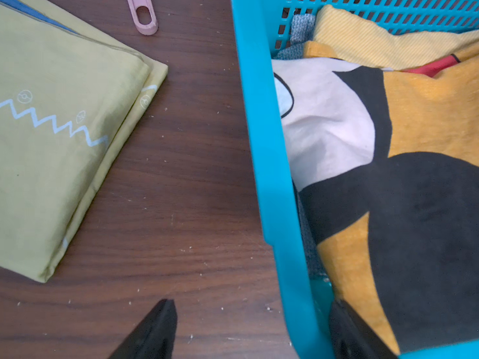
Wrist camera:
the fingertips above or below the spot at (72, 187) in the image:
below
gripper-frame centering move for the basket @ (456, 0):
18.7 cm right and 12.8 cm up
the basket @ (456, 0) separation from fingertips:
29.2 cm
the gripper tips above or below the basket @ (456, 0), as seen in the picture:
below
